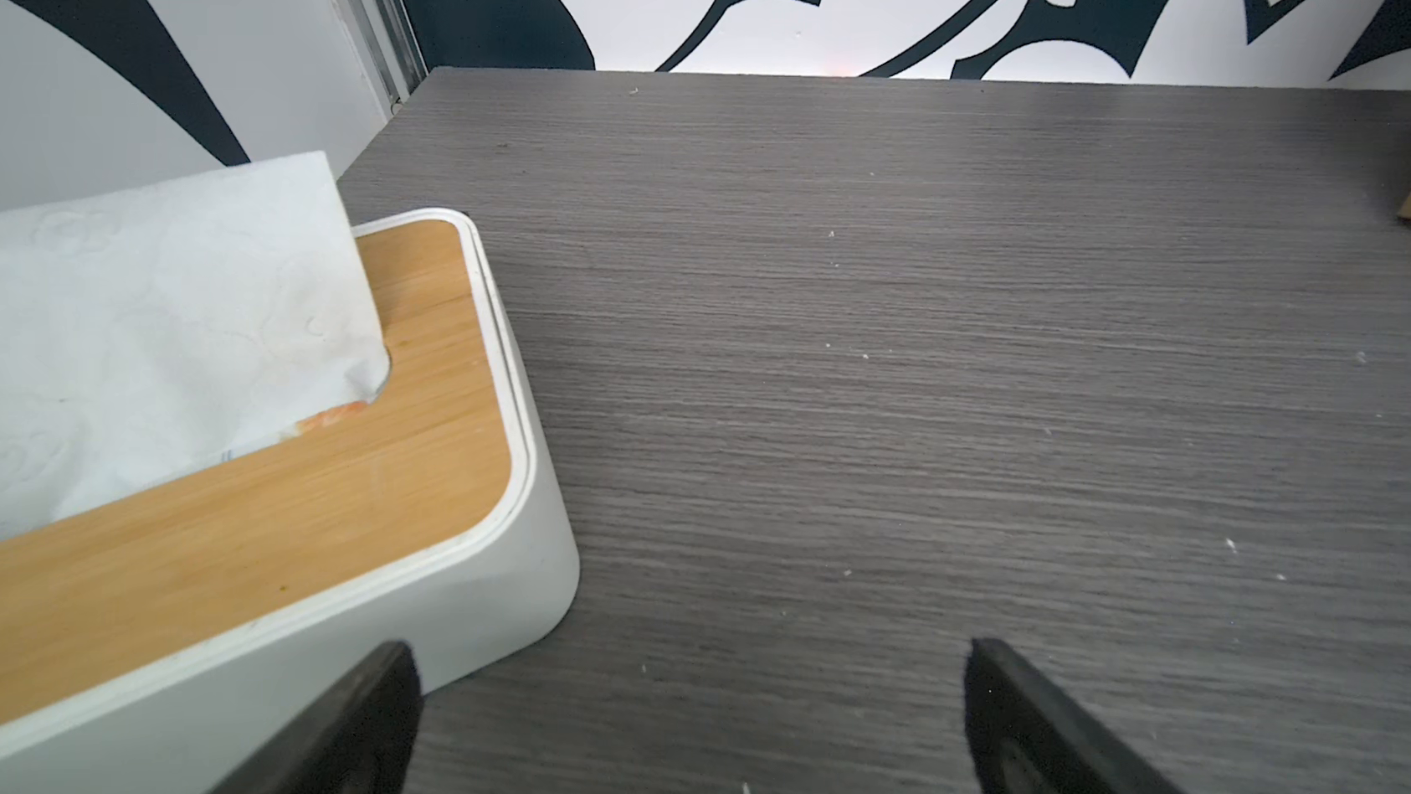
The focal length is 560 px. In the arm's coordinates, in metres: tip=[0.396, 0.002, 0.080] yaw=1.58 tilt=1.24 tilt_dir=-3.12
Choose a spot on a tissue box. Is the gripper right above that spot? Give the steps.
Tissue box: pixel (209, 485)
Going straight down, the gripper lands at: (688, 769)
Gap right in the picture ≈ -0.111 m
Gap up in the picture ≈ 0.043 m
Picture right, in the arm's axes = (cos(yaw), sin(yaw)) = (cos(1.58), sin(1.58)) = (-0.009, 1.000)
Picture up, in the arm's axes = (-sin(yaw), cos(yaw)) = (-1.000, -0.009)
Move = gap right * picture right + gap up * picture up = -0.111 * (-0.009, 1.000) + 0.043 * (-1.000, -0.009) = (-0.042, -0.111) m
New position = tip + move = (0.396, 0.002) + (-0.042, -0.111) = (0.354, -0.109) m
Distance to move = sqrt((-0.042)^2 + (-0.111)^2) = 0.119 m
Lined up (within 0.02 m)? 0.119 >= 0.02, so no
